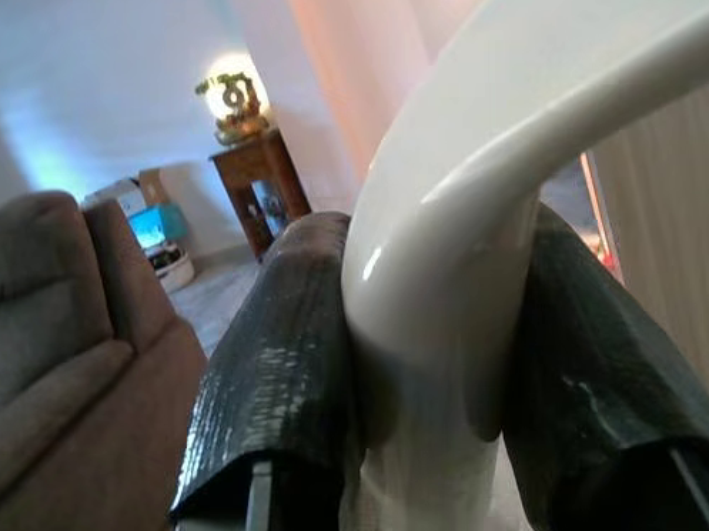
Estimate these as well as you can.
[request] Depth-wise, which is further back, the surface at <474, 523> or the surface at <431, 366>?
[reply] The surface at <474, 523>
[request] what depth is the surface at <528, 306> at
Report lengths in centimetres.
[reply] 6.9 cm
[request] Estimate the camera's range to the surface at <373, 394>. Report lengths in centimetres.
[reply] 6.9 cm
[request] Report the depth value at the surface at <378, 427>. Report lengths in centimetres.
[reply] 7.3 cm
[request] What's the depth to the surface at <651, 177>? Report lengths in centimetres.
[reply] 97.8 cm
